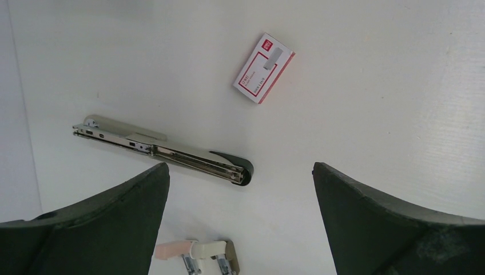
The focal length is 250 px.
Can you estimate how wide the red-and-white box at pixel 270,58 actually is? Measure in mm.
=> 41 millimeters
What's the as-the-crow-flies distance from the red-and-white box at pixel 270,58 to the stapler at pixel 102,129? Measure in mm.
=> 278 millimeters
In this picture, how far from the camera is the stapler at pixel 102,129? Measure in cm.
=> 37.6 centimeters
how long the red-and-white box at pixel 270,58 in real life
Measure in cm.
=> 6.7 centimeters
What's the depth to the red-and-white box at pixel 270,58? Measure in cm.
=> 27.1 centimeters
